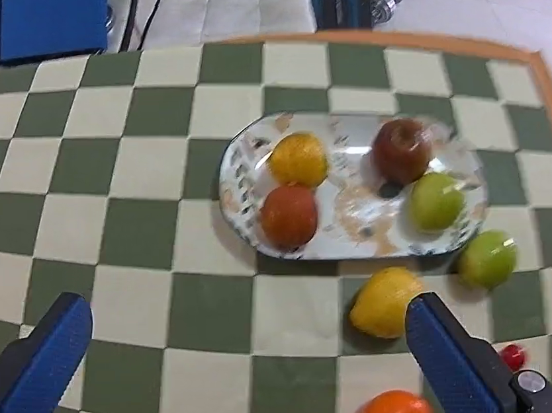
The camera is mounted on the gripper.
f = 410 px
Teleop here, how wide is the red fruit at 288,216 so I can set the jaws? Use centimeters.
5.2

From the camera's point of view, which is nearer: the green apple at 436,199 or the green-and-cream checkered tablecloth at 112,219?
green apple

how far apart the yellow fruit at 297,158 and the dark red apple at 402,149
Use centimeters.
10.1

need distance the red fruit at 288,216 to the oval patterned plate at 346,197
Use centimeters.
8.9

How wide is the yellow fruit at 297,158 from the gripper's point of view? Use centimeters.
5.5

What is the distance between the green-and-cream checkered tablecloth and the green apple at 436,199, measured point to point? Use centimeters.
32.2

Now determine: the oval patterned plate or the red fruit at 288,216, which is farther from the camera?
oval patterned plate

